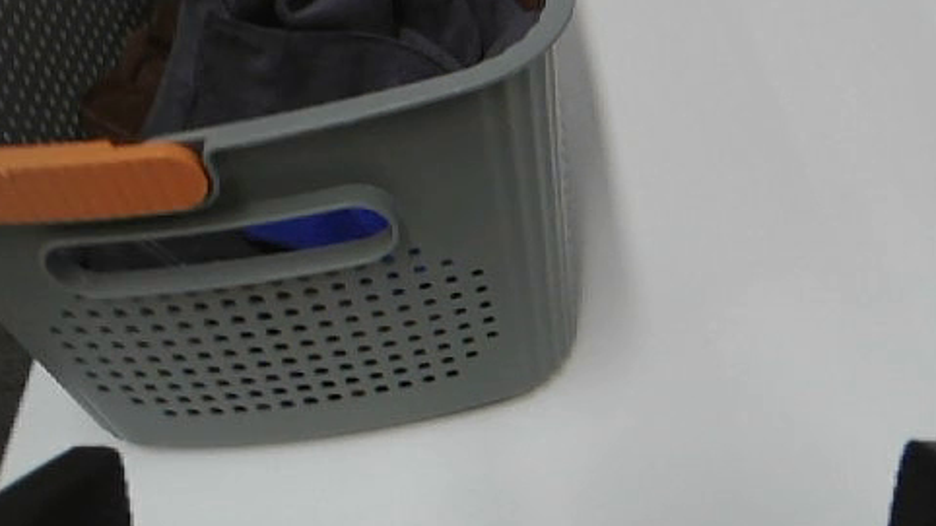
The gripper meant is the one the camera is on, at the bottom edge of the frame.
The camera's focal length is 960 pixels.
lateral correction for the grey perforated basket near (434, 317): 2.7 cm left
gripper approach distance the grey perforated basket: 24.9 cm
